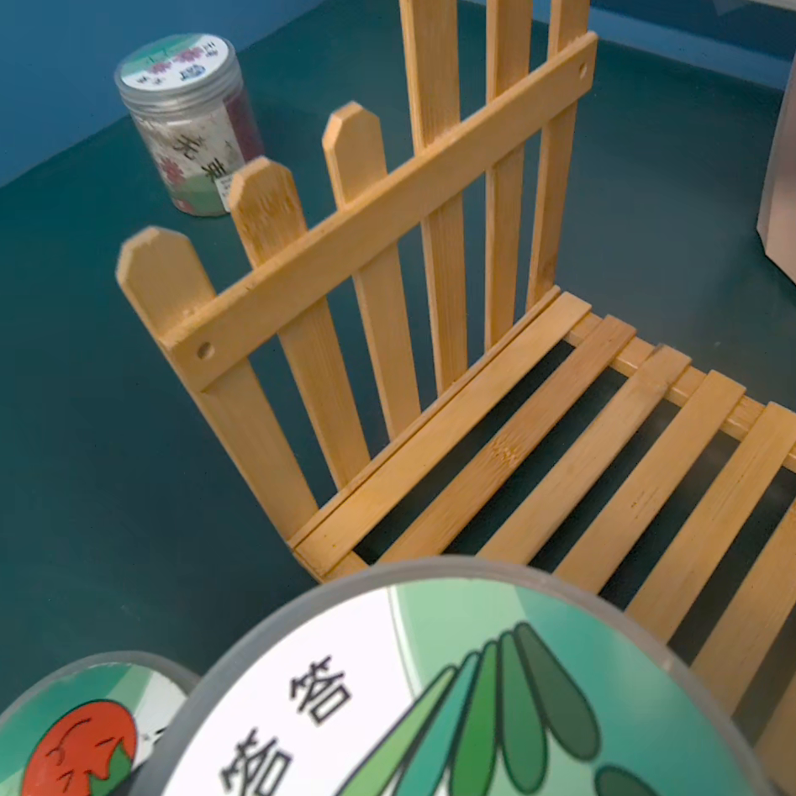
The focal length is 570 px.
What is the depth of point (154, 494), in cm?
31.4
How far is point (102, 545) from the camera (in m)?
0.300
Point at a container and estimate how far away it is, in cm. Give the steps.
Pixel: (180, 81)
Endpoints: (149, 147), (248, 98)
Span in pixels = sqrt((248 - 149)^2 + (147 - 98)^2) = 110 px
True span ≈ 7.7 cm
Depth = focal length * true span / span in pixels = 570 * 7.7 / 110 = 39.9 cm
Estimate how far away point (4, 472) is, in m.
0.330
